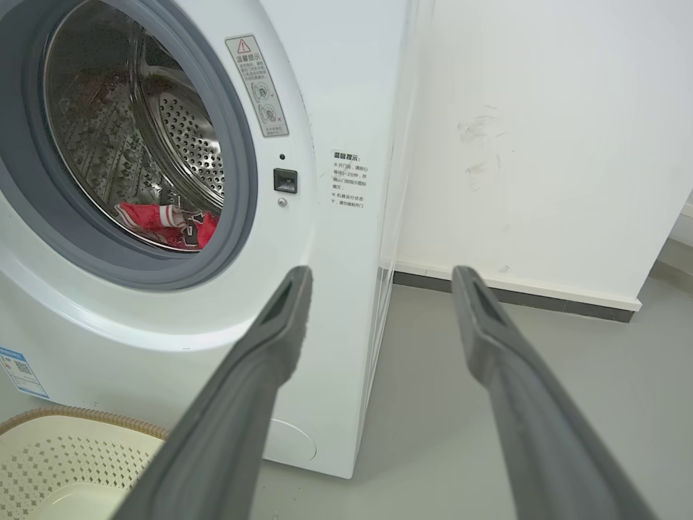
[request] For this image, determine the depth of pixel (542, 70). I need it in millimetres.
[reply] It's 720 millimetres away.
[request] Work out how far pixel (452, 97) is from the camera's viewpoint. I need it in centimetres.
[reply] Roughly 79.0 centimetres from the viewpoint.
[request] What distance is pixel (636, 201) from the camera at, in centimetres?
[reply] About 79.2 centimetres from the camera.
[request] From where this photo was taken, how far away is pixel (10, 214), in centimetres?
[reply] About 45.7 centimetres.
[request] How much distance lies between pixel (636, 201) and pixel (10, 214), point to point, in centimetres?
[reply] I'd say 116.6 centimetres.
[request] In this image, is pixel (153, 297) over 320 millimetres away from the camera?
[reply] Yes.
